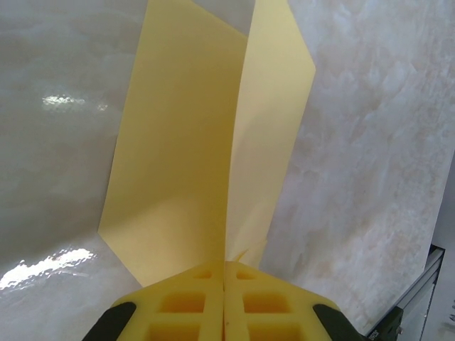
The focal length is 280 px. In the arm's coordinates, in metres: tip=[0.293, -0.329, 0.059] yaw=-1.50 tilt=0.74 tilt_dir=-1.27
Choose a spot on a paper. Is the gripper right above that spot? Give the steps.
Paper: pixel (171, 219)
Spot straight below the gripper: (162, 229)
Gap right in the picture ~ 0.005 m
Gap up in the picture ~ 0.004 m
Picture right, in the arm's axes = (cos(yaw), sin(yaw)) = (cos(-1.50), sin(-1.50)) = (0.071, -0.997)
Picture up, in the arm's axes = (-sin(yaw), cos(yaw)) = (0.997, 0.071)
Move = gap right * picture right + gap up * picture up = 0.005 * (0.071, -0.997) + 0.004 * (0.997, 0.071) = (0.004, -0.005) m
Goal = tip + move = (0.293, -0.329) + (0.004, -0.005) = (0.297, -0.334) m
Distance to move = sqrt(0.004**2 + (-0.005)**2) = 0.006 m
Lined up (within 0.02 m)? 0.006 < 0.02, so yes
